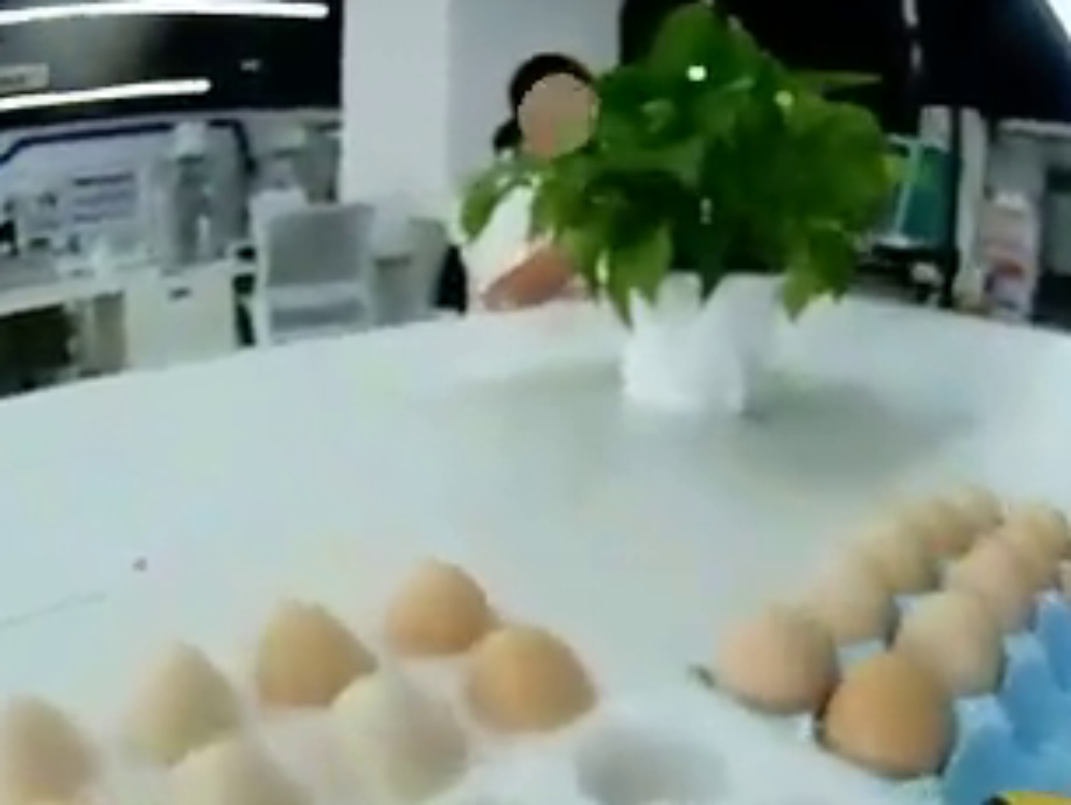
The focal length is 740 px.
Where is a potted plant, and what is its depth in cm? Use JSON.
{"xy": [715, 208], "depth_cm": 51.2}
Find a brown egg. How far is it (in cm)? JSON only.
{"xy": [526, 684], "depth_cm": 22.0}
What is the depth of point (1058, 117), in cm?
418.2
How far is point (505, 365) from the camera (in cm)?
83.2
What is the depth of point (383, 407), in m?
0.670
